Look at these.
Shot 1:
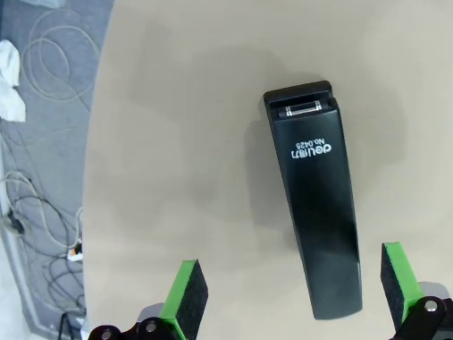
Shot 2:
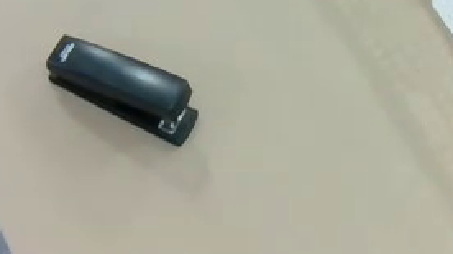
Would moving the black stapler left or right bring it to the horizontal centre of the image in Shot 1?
left
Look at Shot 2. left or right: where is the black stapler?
left
